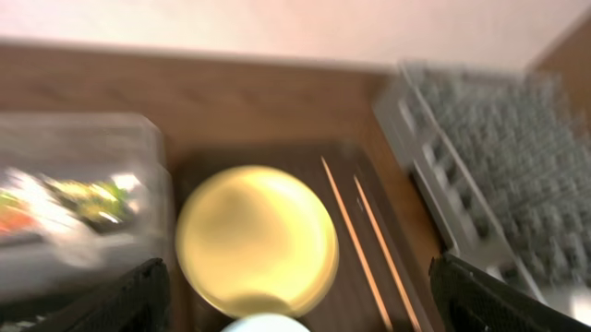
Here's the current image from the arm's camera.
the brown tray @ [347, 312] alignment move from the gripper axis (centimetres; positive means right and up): 5.9, -23.4
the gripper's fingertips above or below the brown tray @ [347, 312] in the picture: above
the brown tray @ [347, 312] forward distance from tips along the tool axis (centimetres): 16.7
